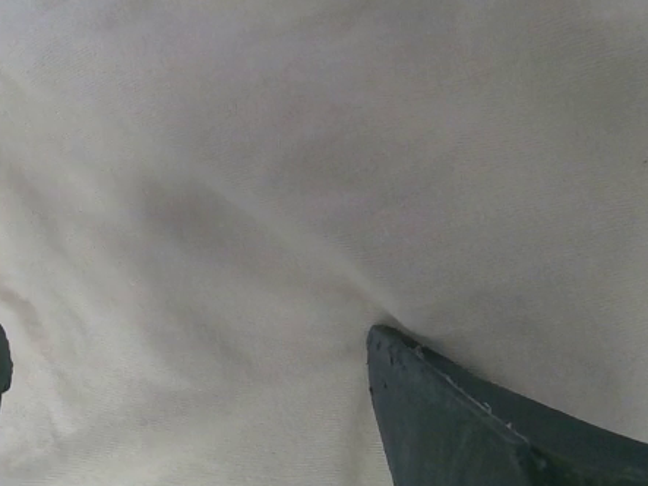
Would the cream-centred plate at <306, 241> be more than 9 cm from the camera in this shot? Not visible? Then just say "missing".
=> missing
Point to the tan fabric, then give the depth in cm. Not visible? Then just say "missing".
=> <307, 136>, 14.7 cm
